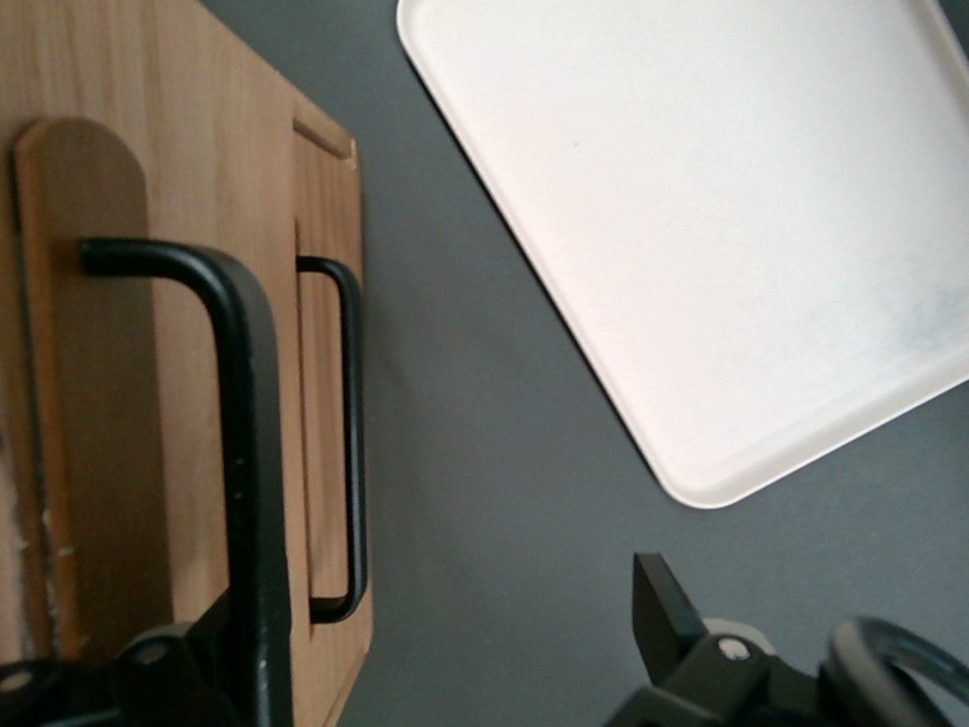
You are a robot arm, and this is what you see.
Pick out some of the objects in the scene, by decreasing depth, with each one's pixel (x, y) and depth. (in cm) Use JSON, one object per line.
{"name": "white tray", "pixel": [748, 218], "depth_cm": 35.7}
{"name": "wooden cabinet", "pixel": [232, 158], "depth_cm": 19.0}

